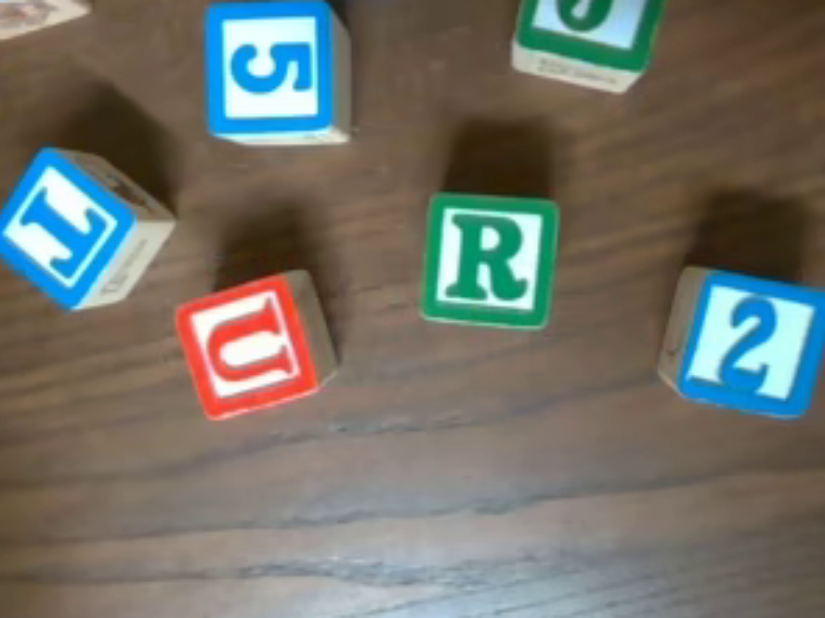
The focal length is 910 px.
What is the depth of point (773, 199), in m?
0.23
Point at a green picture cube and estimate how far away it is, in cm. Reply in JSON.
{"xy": [489, 232], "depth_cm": 21.0}
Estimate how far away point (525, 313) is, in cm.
21.3
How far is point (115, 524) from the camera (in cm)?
27.0
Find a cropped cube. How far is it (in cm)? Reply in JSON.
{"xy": [280, 40], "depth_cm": 20.9}
